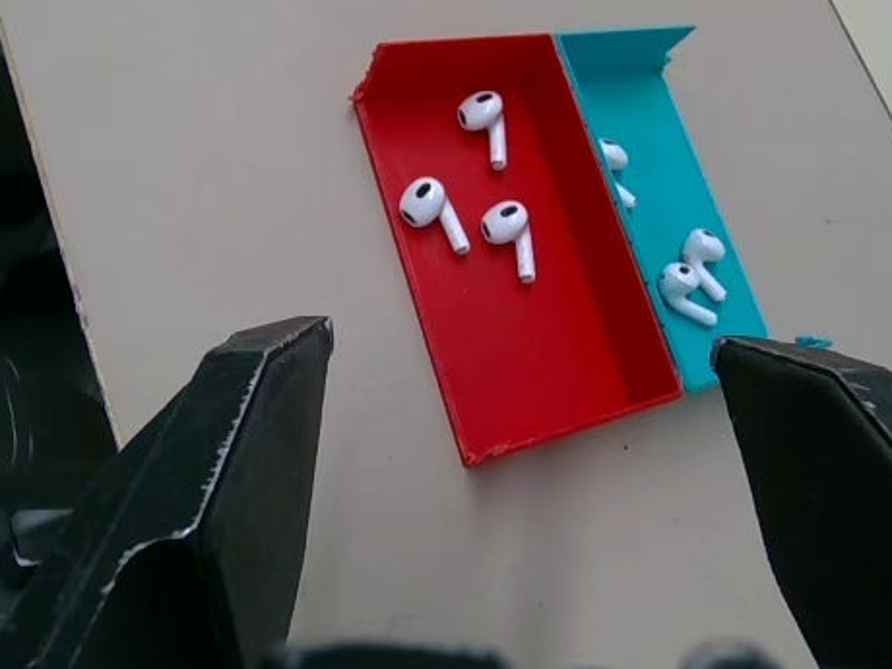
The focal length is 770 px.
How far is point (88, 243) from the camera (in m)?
0.244
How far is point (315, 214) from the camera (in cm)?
27.4
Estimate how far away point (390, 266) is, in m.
0.278
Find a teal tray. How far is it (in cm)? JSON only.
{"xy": [615, 66], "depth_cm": 33.8}
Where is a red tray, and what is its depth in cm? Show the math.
Position in the image: (555, 357)
Endpoints: (446, 42), (574, 430)
Size in pixels = sqrt((574 - 446)^2 + (430 - 42)^2) = 409 px
Actual size: about 15.1 cm
Distance from the camera = focal length * actual size / size in pixels = 770 * 15.1 / 409 = 28.4 cm
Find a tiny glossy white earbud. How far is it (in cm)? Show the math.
Position in the image: (427, 202)
Endpoints: (405, 190), (461, 225)
Size in pixels = sqrt((461 - 405)^2 + (225 - 190)^2) = 66 px
Actual size: about 2.4 cm
Distance from the camera = focal length * actual size / size in pixels = 770 * 2.4 / 66 = 28.0 cm
